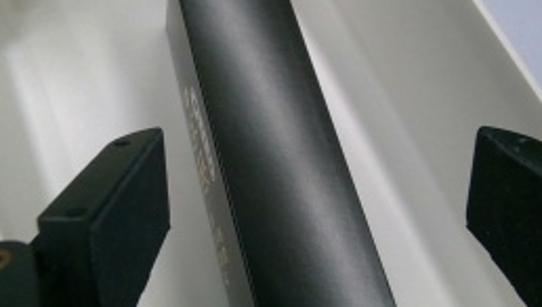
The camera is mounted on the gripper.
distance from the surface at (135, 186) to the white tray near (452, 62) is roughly 18.1 centimetres
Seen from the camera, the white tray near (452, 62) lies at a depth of 21.6 centimetres.
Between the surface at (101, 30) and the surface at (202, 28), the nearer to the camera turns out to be the surface at (202, 28).
